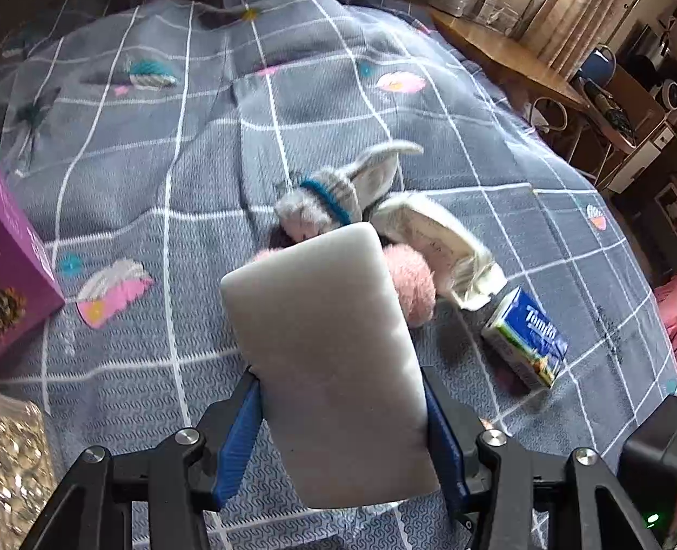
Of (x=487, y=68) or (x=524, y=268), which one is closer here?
(x=524, y=268)

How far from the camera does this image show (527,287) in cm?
29.0

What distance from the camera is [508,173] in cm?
36.2

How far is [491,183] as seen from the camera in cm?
34.6

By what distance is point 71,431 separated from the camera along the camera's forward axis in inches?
5.36

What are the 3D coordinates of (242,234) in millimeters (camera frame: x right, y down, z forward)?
(-71, -30, 237)

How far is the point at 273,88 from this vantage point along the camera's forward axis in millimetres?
322

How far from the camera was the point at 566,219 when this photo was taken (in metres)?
0.37

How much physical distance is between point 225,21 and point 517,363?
24.54 inches

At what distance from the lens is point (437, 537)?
161 millimetres

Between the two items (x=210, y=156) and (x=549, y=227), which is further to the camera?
(x=549, y=227)

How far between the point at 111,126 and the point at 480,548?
410mm

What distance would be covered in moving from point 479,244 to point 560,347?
0.12m

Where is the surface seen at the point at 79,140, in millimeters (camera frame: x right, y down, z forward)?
(-270, -143, 248)

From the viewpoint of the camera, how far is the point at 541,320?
0.24 m

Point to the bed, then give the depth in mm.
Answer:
(158,209), 221 mm

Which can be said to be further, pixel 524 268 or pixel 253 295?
pixel 524 268

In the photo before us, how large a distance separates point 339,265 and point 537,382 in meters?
0.22

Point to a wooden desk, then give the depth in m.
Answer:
(504, 53), 0.716 m
